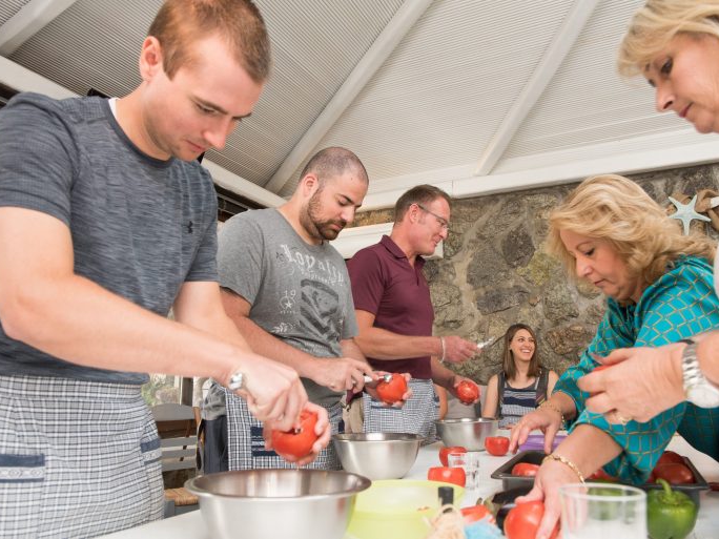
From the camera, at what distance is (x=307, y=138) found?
511 cm

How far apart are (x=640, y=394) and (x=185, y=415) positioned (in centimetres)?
331

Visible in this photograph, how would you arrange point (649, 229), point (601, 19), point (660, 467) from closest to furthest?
point (660, 467) < point (649, 229) < point (601, 19)

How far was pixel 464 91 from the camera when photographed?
187 inches

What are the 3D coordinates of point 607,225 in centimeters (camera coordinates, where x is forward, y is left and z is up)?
(161, -63, 11)

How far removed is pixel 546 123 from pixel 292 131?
1.99m

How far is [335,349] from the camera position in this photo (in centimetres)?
213

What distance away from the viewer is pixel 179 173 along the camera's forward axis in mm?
1370

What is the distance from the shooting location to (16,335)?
928 mm

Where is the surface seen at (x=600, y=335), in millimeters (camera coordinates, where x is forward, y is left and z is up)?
(1832, -691, -190)

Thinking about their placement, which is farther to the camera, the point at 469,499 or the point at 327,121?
the point at 327,121

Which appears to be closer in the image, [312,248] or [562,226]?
[562,226]

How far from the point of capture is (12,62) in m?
3.20

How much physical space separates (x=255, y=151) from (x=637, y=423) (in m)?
4.29

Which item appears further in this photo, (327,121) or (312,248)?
(327,121)

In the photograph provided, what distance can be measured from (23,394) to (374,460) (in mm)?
811

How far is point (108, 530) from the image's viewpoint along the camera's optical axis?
1.14 meters

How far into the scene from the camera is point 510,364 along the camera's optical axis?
4873 mm

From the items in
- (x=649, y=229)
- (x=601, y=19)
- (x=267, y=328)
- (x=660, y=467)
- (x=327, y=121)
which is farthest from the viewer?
(x=327, y=121)

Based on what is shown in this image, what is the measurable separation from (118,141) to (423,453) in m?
1.49

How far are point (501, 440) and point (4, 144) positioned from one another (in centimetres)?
171

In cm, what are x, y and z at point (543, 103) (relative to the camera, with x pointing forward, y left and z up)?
(484, -140, 126)

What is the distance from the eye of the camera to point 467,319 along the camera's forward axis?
532 cm
